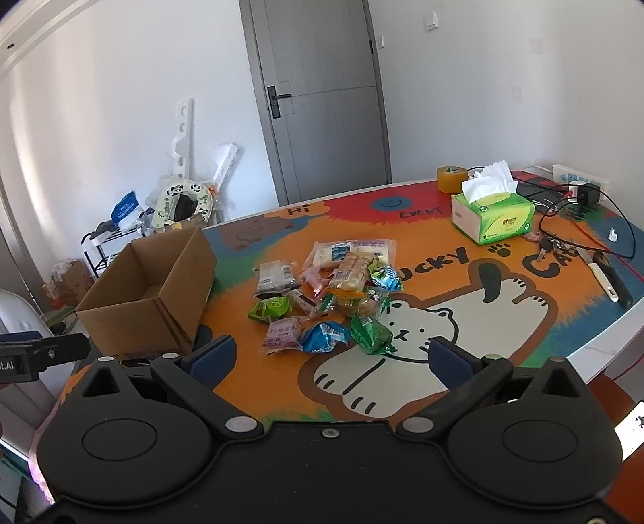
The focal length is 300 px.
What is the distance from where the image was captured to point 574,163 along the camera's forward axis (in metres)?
0.607

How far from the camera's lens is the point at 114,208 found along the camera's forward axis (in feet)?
5.624

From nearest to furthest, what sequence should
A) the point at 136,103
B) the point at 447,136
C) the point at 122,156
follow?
1. the point at 447,136
2. the point at 136,103
3. the point at 122,156

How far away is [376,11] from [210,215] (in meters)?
1.736

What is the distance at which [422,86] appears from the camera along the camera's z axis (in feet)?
4.295

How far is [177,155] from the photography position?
1.694 m

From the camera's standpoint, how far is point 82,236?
6.114 feet

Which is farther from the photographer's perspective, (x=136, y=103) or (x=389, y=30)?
(x=136, y=103)

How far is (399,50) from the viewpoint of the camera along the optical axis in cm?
137.9

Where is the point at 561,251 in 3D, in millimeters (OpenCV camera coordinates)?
(391, -25, 401)

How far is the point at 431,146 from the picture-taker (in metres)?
1.445

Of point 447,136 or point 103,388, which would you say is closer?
point 103,388

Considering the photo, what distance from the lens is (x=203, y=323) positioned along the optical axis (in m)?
0.399

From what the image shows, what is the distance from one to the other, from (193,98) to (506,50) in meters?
1.809

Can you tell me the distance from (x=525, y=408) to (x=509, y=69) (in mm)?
1092

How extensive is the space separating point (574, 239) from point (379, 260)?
0.381m

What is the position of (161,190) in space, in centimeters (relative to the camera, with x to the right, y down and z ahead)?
(-104.3, -47.0, 160.3)

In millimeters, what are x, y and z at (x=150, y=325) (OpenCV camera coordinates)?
(-211, 69, 302)

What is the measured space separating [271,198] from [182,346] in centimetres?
187.2

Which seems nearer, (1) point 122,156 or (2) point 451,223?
(2) point 451,223

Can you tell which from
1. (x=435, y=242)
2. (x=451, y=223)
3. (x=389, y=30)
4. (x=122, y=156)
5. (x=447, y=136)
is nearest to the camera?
(x=435, y=242)

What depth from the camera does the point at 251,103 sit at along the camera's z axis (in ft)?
5.680

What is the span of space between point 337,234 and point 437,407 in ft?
1.693
